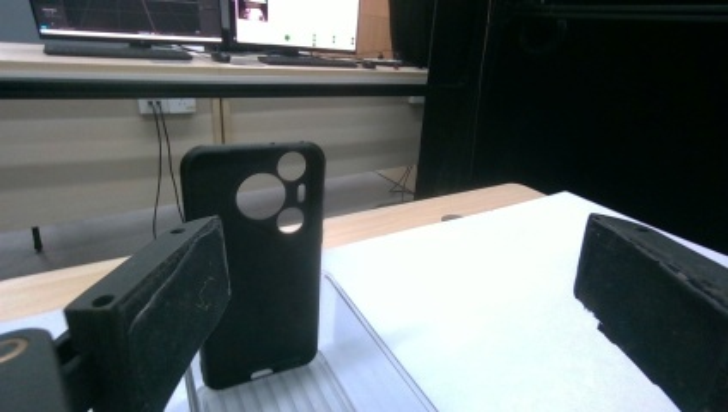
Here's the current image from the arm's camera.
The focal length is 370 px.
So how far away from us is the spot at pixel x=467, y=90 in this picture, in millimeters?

1458 mm.

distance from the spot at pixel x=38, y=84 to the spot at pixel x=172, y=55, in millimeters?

656 mm.

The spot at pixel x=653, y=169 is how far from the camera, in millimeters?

1001 mm.

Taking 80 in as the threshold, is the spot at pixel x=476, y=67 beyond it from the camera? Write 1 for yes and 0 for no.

0

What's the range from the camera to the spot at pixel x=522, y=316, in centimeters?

35.3 cm.

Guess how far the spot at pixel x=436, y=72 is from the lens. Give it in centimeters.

139.9 cm.

